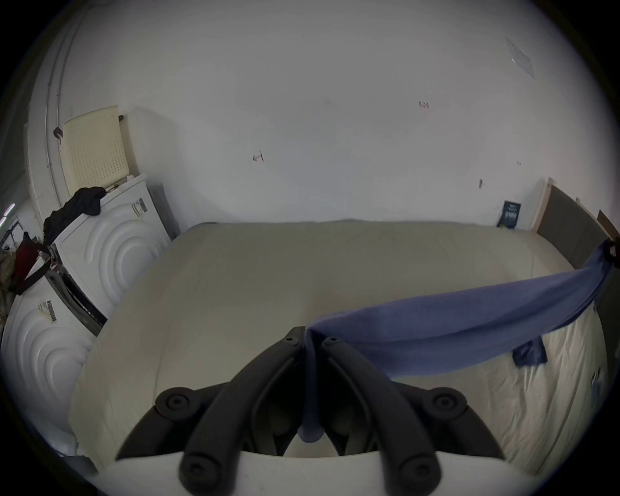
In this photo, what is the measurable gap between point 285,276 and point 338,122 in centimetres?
55.1

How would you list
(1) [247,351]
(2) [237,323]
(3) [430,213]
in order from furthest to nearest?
(3) [430,213]
(2) [237,323]
(1) [247,351]

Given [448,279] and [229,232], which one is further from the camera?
[229,232]

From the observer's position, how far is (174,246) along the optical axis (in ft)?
2.149

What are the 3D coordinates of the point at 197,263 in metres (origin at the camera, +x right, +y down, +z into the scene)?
(-0.382, 0.052, 0.547)

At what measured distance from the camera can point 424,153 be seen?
55.1 centimetres

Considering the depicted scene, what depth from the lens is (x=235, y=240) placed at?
0.650 metres

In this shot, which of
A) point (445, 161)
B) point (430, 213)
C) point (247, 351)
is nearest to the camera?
point (247, 351)

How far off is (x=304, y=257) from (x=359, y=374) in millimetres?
474

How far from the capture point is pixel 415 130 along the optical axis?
0.508 m

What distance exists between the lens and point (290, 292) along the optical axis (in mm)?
429

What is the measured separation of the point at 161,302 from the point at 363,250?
635 millimetres

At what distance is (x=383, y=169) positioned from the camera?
2.041 ft

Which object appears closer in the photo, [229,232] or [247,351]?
[247,351]

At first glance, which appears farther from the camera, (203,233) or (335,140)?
(203,233)

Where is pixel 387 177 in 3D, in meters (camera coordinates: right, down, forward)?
(0.301, -0.276, 0.637)

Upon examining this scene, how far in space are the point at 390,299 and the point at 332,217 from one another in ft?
1.556

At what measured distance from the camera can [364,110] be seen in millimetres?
504

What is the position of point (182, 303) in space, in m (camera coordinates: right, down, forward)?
(-0.352, 0.150, 0.412)

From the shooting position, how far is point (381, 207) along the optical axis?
2.336 ft

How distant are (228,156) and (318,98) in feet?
1.410

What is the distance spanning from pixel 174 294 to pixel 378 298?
22.03 inches

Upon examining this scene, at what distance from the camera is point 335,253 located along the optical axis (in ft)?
1.758
